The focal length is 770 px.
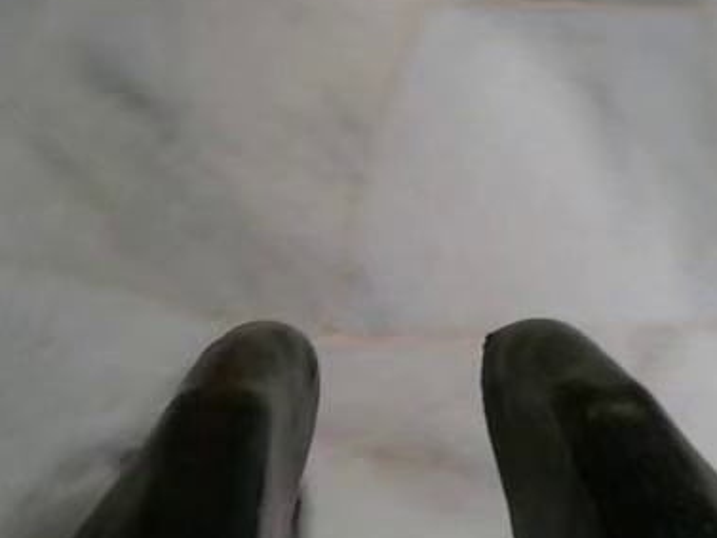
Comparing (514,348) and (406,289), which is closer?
(514,348)

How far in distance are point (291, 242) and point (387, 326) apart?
0.108m

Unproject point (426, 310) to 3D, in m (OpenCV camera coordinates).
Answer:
(0.058, 0.037, 0.658)

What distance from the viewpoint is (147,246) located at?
0.652 metres

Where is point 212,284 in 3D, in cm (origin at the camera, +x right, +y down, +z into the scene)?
(-12.3, 1.3, 64.2)

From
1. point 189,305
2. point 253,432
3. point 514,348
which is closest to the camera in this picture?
point 253,432

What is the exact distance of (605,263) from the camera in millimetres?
692

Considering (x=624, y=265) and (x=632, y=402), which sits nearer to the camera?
(x=632, y=402)

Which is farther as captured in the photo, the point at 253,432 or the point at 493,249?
the point at 493,249

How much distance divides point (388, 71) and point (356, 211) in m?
0.144

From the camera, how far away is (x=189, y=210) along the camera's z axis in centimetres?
66.2

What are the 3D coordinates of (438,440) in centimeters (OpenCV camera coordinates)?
(6.7, 14.5, 64.1)

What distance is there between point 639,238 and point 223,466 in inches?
27.63

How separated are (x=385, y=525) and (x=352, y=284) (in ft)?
0.666

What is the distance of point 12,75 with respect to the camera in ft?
2.522

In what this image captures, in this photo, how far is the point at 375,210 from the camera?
26.42 inches

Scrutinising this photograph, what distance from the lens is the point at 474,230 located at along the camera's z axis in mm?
678

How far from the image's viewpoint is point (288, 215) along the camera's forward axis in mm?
663

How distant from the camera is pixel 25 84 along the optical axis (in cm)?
76.2

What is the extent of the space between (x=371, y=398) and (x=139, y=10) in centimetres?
44.0

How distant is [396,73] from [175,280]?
0.909 feet

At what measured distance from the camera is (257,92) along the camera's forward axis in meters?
0.702

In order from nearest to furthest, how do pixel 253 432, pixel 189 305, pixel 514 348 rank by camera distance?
pixel 253 432
pixel 514 348
pixel 189 305
